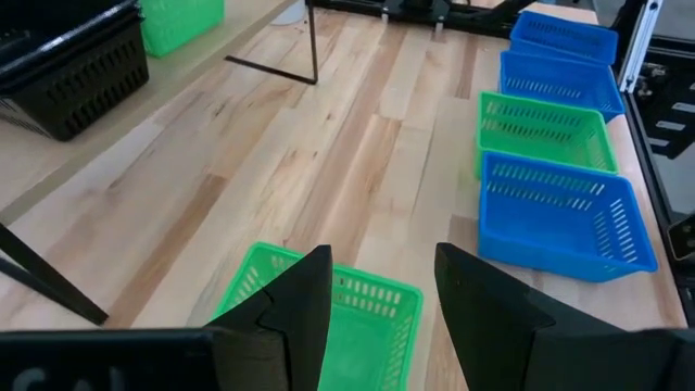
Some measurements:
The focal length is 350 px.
### What's the camera's distance to the green basket seen at (369, 338)? Answer in centimetres.
31.8 centimeters

### Would the point at (584, 205) be farther from the viewpoint than the point at (325, 307)?
yes

### Can you tell me whether the point at (23, 221) or the point at (315, 361) is closer to the camera?
the point at (315, 361)

### The point at (89, 252) — depth? Answer in centimetres.
36.2 centimeters

### is the point at (546, 198) further away than 58 centimeters from cam
no

### The point at (315, 361) is how far from the point at (584, 205)? Answer in centimetres.
43.3 centimeters

### Guess how far the point at (582, 191) is from the lens. Answer in centimetres.
39.7 centimeters

